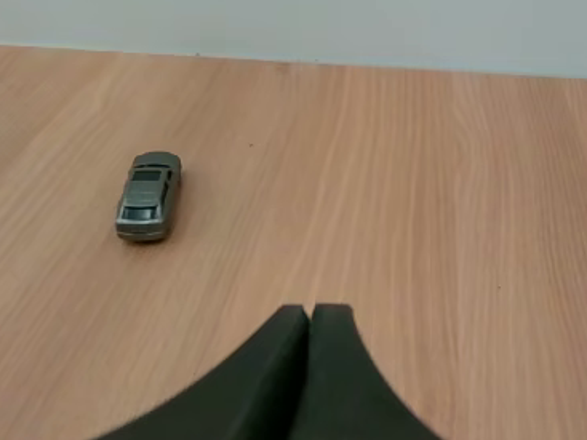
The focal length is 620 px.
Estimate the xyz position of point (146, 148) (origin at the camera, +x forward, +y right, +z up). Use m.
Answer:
(0.405, -0.091, 0.046)

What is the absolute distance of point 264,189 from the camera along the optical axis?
0.365 m

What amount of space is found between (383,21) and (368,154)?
0.425ft

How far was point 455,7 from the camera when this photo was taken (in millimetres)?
435

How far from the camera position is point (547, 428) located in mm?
238

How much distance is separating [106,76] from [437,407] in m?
0.358

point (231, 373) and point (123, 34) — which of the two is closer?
point (231, 373)

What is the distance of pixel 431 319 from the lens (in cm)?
28.4

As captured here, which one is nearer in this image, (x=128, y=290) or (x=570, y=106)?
(x=128, y=290)

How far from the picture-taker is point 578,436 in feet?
0.768

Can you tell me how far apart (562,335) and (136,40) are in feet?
1.286

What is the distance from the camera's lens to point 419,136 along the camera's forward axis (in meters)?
0.401

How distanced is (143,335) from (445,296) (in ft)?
0.452

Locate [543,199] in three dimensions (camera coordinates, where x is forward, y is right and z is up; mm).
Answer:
(343, 144, 12)

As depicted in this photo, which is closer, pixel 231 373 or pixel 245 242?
pixel 231 373

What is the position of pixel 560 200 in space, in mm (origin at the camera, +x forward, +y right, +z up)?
(341, 154, 11)

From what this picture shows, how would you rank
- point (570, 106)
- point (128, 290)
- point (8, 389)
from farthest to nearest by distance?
point (570, 106), point (128, 290), point (8, 389)

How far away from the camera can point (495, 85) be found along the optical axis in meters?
0.448

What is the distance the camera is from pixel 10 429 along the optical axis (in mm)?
259

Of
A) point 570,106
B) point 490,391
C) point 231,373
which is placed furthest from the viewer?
point 570,106

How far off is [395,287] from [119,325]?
127 mm

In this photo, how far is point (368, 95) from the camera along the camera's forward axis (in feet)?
1.461

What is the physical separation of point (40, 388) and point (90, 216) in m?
0.109
